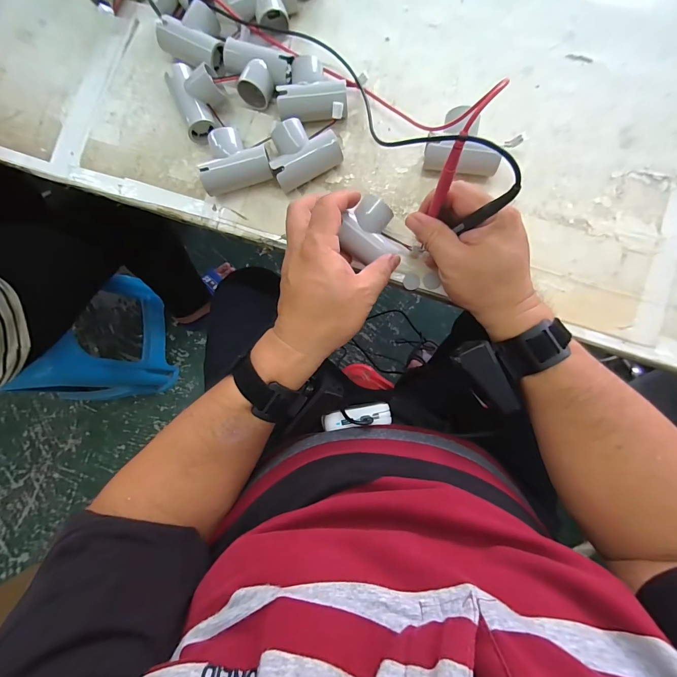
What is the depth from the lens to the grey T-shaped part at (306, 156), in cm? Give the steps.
Opposite edges: (290, 118), (289, 192)
True size parallel to the image plane ~ 7.9 cm
Size in the image = sqrt((290 - 289)**2 + (192 - 118)**2) = 74 px
Focal length ~ 330 px
Depth = focal length * true size / size in the image = 330 * 7.9 / 74 = 35.2 cm
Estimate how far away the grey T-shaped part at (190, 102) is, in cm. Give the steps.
Opposite edges: (173, 63), (206, 137)
True size parallel to the image plane ~ 9.0 cm
Size in the image = sqrt((206 - 173)**2 + (137 - 63)**2) = 81 px
Depth = focal length * true size / size in the image = 330 * 9.0 / 81 = 36.7 cm
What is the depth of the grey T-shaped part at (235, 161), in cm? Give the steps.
Opposite edges: (198, 166), (270, 166)
True size parallel to the image plane ~ 7.8 cm
Size in the image = 270 - 198 = 72 px
Depth = focal length * true size / size in the image = 330 * 7.8 / 72 = 35.8 cm
